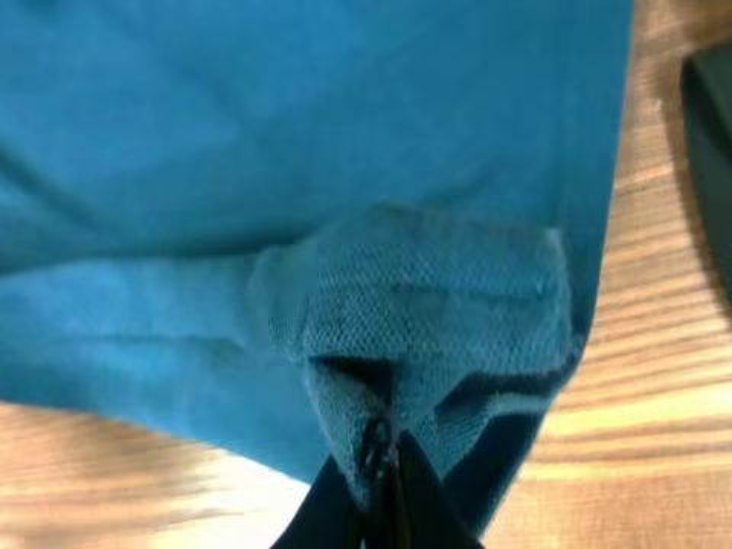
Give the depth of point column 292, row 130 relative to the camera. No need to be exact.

264 millimetres.

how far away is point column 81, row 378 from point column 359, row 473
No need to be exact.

319 millimetres.

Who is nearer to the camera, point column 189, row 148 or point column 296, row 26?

Point column 296, row 26.

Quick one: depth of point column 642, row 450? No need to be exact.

240 millimetres.

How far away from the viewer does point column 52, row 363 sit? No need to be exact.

334 millimetres.

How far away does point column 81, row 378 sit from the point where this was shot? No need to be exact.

331 millimetres.

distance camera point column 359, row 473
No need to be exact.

74 millimetres.

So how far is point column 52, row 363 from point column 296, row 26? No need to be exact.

266 millimetres.

